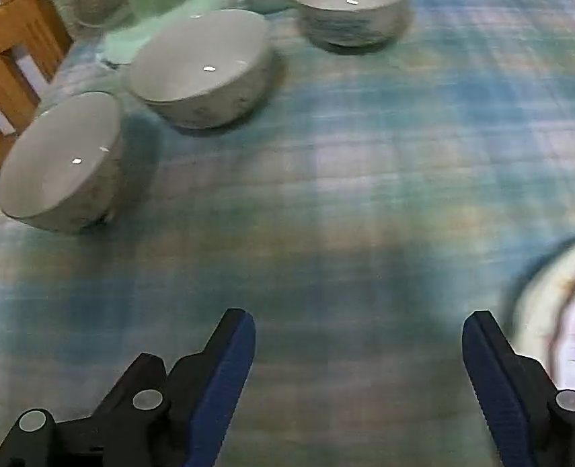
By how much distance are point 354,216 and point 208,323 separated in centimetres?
12.4

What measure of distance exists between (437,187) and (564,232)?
0.10m

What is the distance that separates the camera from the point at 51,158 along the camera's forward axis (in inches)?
12.64

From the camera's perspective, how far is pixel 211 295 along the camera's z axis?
0.28m

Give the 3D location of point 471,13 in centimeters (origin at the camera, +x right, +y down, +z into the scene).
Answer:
(20.3, -25.5, 39.4)

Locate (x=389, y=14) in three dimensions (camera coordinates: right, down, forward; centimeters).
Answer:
(8.4, -19.2, 31.7)

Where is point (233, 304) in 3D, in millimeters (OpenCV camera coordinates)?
(-36, 47, 271)

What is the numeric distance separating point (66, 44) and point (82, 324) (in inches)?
20.87

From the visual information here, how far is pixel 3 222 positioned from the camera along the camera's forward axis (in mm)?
358

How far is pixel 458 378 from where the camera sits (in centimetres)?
21.9

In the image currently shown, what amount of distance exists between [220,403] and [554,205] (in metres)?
0.28

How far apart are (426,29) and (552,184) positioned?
22.4 centimetres

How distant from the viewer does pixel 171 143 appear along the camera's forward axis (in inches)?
14.16

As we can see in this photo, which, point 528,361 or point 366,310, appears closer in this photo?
point 528,361

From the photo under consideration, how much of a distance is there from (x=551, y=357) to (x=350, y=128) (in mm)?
233

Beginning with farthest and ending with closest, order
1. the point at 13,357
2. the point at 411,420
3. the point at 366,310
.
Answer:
the point at 13,357
the point at 366,310
the point at 411,420

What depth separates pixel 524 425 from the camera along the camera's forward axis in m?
0.07

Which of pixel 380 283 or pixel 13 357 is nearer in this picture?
pixel 380 283

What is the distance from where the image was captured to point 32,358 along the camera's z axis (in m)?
0.28

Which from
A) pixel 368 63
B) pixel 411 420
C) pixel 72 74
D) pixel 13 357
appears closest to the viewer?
pixel 411 420

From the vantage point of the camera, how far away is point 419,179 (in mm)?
292

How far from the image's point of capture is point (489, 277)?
0.804ft

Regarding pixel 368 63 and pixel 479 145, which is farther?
pixel 368 63
